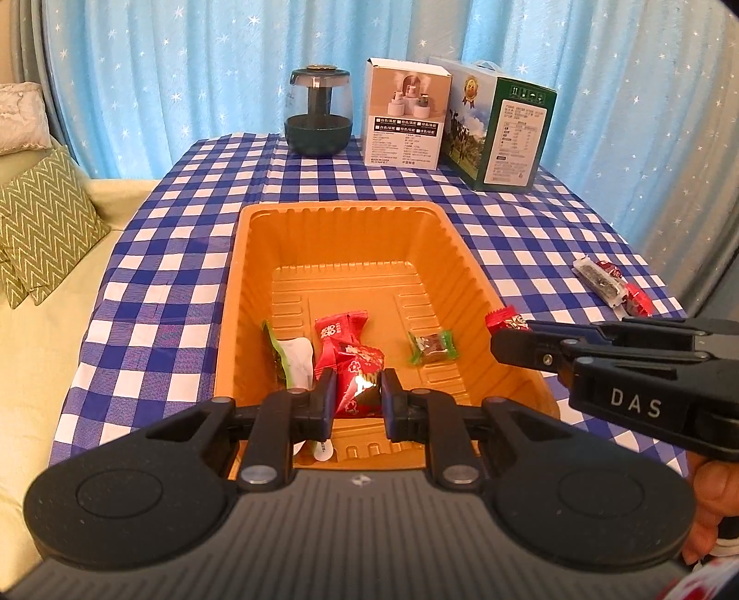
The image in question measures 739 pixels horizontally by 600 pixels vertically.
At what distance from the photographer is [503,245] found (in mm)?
436

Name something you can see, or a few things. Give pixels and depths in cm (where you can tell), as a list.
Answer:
- small green-ended brown sweet [434, 345]: 28.9 cm
- blue-and-white checked tablecloth [184, 221]: 41.6 cm
- crinkled red foil-wrapped candy [358, 373]: 15.0 cm
- green carton [501, 129]: 47.0 cm
- green-and-white packet [288, 357]: 26.0 cm
- red sachet [340, 329]

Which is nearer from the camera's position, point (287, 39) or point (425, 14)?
point (425, 14)

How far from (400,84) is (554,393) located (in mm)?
493

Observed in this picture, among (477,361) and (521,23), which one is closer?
(477,361)

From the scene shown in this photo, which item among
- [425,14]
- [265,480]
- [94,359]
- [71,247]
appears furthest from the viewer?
[71,247]

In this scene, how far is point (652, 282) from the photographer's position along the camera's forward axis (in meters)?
0.42

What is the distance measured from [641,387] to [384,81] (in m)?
0.55

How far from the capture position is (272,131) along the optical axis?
2.830ft

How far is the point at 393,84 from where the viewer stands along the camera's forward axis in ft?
1.60

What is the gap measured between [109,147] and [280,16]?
2.527ft

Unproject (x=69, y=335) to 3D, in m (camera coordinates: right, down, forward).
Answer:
(-0.733, 0.109, 0.633)

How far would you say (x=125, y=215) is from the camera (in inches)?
36.33

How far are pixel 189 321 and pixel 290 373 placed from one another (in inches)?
5.02

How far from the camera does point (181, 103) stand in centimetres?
79.6

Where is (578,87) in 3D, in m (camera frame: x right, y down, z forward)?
(0.574, -0.541, 0.654)

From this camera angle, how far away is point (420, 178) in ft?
1.80

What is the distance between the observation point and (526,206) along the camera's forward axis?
20.79 inches
